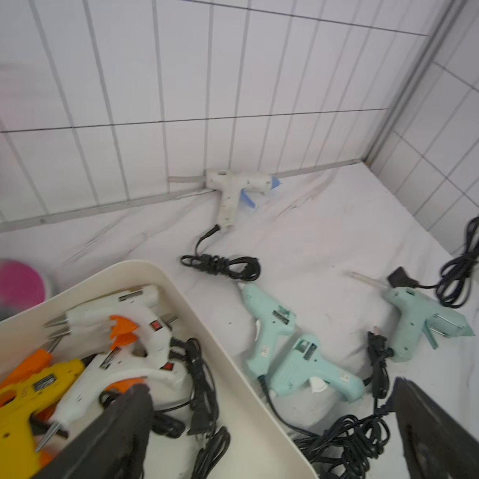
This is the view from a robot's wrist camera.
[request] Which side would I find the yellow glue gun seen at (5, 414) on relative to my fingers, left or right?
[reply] left
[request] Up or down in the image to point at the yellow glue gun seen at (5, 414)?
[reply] down
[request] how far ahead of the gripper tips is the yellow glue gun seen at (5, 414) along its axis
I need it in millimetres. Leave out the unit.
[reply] 93
